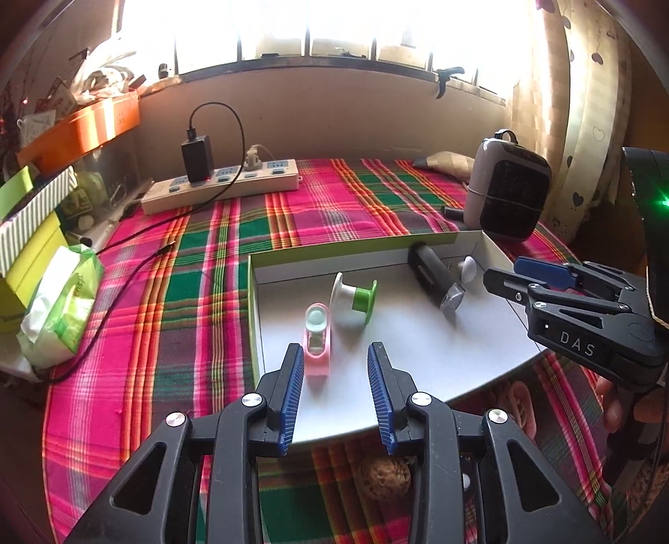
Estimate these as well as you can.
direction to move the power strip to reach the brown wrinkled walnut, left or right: right
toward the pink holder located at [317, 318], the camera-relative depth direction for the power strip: closer
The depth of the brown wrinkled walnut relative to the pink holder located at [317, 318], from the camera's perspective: closer.
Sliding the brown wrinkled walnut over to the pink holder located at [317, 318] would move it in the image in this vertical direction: up.
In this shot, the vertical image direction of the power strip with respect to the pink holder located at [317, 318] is up.
